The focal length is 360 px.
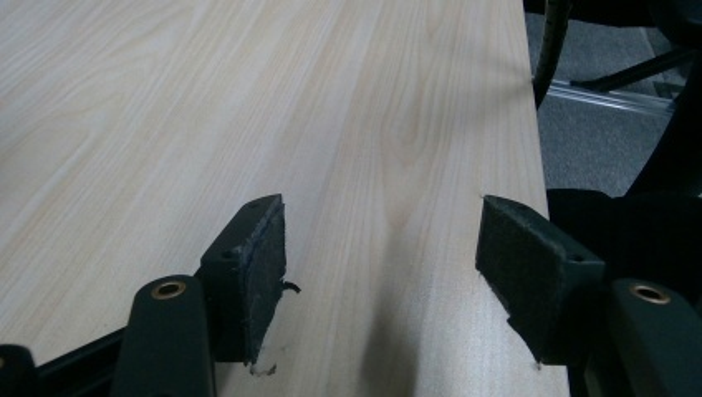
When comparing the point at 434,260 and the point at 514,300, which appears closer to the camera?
the point at 514,300

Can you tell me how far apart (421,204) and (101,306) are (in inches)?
5.47

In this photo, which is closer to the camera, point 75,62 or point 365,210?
point 365,210

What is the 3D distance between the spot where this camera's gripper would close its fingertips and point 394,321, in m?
0.049

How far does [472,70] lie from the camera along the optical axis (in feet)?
0.761

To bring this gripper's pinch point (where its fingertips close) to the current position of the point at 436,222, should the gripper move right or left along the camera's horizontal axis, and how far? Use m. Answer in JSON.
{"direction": "right", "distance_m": 0.030}

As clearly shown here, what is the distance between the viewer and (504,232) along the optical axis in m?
0.091

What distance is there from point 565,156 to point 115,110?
1.211 metres

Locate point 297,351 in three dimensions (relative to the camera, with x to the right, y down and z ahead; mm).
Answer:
(-20, 56, 132)

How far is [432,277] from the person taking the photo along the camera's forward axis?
0.493 feet

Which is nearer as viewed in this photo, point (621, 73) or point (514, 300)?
point (514, 300)

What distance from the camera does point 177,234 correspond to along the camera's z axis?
0.510ft

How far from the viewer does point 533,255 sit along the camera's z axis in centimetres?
7.9

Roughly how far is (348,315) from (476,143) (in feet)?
0.382

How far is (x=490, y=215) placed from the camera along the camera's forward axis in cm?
9.9

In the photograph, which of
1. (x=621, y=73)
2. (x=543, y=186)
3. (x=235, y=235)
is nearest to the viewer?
(x=235, y=235)

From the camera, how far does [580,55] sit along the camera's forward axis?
4.651 ft

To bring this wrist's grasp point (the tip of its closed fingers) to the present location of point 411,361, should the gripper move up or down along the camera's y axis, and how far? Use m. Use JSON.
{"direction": "down", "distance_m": 0.052}

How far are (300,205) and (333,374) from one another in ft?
0.241

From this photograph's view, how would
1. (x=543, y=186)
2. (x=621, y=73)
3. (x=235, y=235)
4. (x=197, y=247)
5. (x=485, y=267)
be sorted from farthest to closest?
(x=621, y=73) > (x=543, y=186) > (x=197, y=247) > (x=485, y=267) > (x=235, y=235)

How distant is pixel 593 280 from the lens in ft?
0.227

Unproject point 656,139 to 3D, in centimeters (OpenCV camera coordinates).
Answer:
(101.0, -19.6, 118.0)

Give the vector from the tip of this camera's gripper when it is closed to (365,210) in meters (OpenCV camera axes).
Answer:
(-0.003, -0.002, 0.054)

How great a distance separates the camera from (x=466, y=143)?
0.195 meters

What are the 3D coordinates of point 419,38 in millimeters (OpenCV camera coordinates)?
(48, -111, 249)

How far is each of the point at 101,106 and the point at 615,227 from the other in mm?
344

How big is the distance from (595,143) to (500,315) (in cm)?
126.2
